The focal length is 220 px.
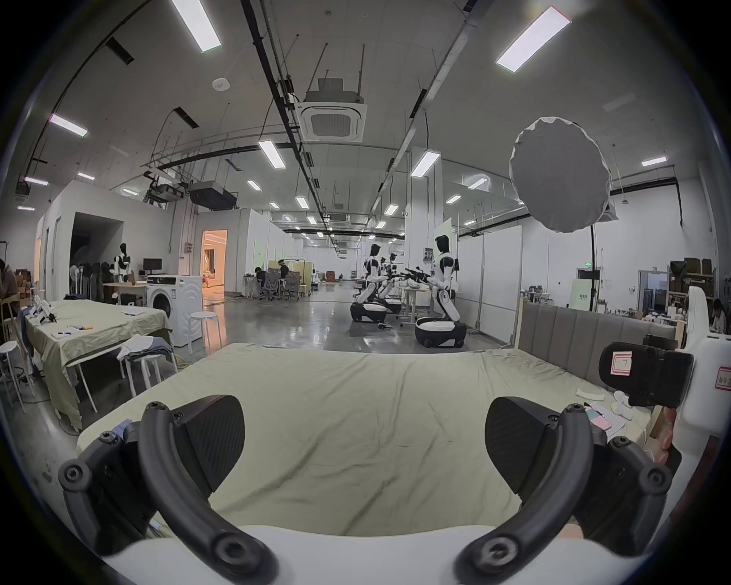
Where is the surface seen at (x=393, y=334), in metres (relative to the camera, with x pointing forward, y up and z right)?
(3.547, -0.693, 0.469)

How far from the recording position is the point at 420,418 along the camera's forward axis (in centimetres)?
61.3

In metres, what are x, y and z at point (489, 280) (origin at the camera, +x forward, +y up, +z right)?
(3.327, 0.217, 2.124)

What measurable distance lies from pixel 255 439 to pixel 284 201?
30.732 ft

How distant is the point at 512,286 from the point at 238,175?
1009.7 centimetres

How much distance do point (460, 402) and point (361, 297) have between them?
3.69 m

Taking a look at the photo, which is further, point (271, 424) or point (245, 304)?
point (245, 304)

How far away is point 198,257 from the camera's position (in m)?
6.32

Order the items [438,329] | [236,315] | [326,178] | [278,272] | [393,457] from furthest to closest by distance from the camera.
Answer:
[326,178]
[278,272]
[236,315]
[438,329]
[393,457]

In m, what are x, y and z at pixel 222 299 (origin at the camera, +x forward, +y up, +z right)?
(5.854, -0.203, -4.506)

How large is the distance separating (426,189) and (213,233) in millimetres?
7845

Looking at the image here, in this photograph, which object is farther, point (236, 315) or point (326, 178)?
point (326, 178)

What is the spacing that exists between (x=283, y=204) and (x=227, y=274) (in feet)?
12.26

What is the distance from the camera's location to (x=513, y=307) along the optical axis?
8.768ft

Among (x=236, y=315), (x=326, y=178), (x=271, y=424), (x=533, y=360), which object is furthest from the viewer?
(x=326, y=178)

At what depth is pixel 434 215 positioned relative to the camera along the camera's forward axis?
6.35 metres

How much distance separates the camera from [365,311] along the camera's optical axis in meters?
4.20

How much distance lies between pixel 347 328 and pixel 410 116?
18.157 ft

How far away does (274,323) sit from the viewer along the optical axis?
3.90 meters

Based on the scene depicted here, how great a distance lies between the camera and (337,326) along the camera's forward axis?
13.109 ft

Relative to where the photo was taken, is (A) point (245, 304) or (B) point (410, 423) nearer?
(B) point (410, 423)

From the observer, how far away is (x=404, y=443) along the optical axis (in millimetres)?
494

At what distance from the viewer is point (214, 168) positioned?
5.93 meters
